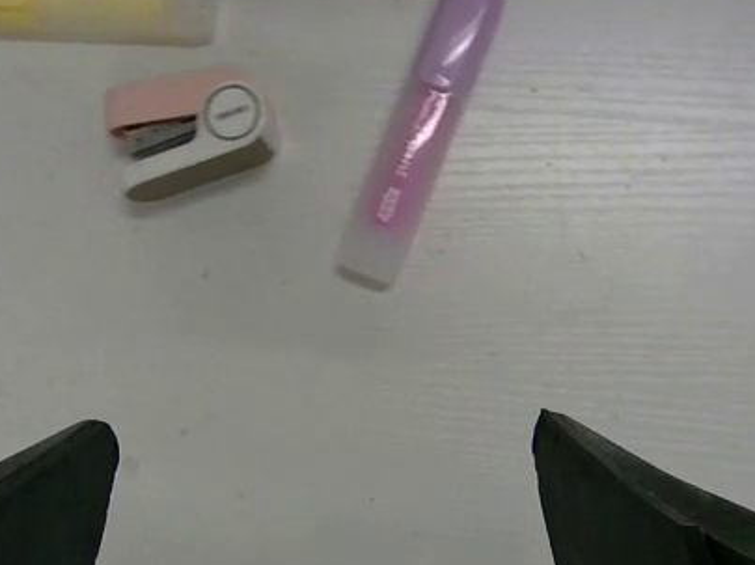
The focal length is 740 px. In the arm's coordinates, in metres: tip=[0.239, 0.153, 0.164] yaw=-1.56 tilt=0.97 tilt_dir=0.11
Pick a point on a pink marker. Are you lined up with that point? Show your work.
Pink marker: pixel (463, 27)
Spot straight below the gripper: (391, 420)
Gap right in the image ≈ 0.032 m
Gap up in the image ≈ 0.147 m
Image right, in the arm's axes = (cos(yaw), sin(yaw)) = (cos(-1.56), sin(-1.56)) = (0.011, -1.000)
Image up, in the arm's axes = (-sin(yaw), cos(yaw)) = (1.000, 0.011)
Move = gap right * image right + gap up * image up = 0.032 * (0.011, -1.000) + 0.147 * (1.000, 0.011) = (0.147, -0.030) m
New position = tip + move = (0.239, 0.153) + (0.147, -0.030) = (0.386, 0.123) m
Length of the move = sqrt(0.147^2 + (-0.030)^2) = 0.150 m
Lined up (within 0.02 m)? 0.150 >= 0.02, so no
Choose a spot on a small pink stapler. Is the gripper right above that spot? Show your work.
Small pink stapler: pixel (202, 127)
Spot straight below the gripper: (391, 420)
Gap right in the image ≈ -0.063 m
Gap up in the image ≈ 0.108 m
Image right, in the arm's axes = (cos(yaw), sin(yaw)) = (cos(-1.56), sin(-1.56)) = (0.011, -1.000)
Image up, in the arm's axes = (-sin(yaw), cos(yaw)) = (1.000, 0.011)
Move = gap right * image right + gap up * image up = -0.063 * (0.011, -1.000) + 0.108 * (1.000, 0.011) = (0.107, 0.064) m
New position = tip + move = (0.239, 0.153) + (0.107, 0.064) = (0.346, 0.217) m
Length of the move = sqrt(0.107^2 + 0.064^2) = 0.125 m
Lined up (within 0.02 m)? 0.125 >= 0.02, so no
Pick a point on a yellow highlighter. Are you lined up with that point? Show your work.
Yellow highlighter: pixel (32, 6)
Spot straight below the gripper: (391, 420)
Gap right in the image ≈ -0.138 m
Gap up in the image ≈ 0.167 m
Image right, in the arm's axes = (cos(yaw), sin(yaw)) = (cos(-1.56), sin(-1.56)) = (0.011, -1.000)
Image up, in the arm's axes = (-sin(yaw), cos(yaw)) = (1.000, 0.011)
Move = gap right * image right + gap up * image up = -0.138 * (0.011, -1.000) + 0.167 * (1.000, 0.011) = (0.165, 0.140) m
New position = tip + move = (0.239, 0.153) + (0.165, 0.140) = (0.404, 0.293) m
Length of the move = sqrt(0.165^2 + 0.140^2) = 0.216 m
Lined up (within 0.02 m)? 0.216 >= 0.02, so no
